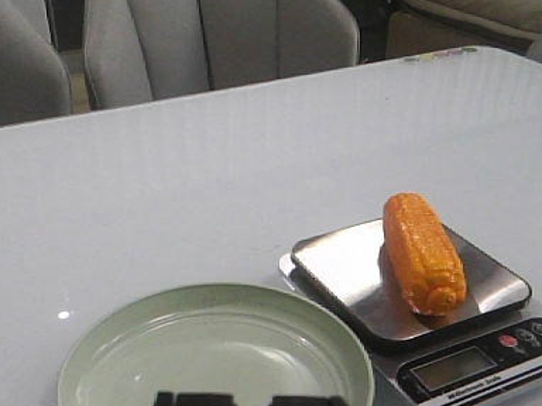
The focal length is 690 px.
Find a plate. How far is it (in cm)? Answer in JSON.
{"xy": [254, 343], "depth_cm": 49.2}
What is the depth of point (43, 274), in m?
0.58
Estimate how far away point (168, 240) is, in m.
0.63
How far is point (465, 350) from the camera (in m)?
0.46
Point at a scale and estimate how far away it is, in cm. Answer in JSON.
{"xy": [455, 364], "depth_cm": 45.1}
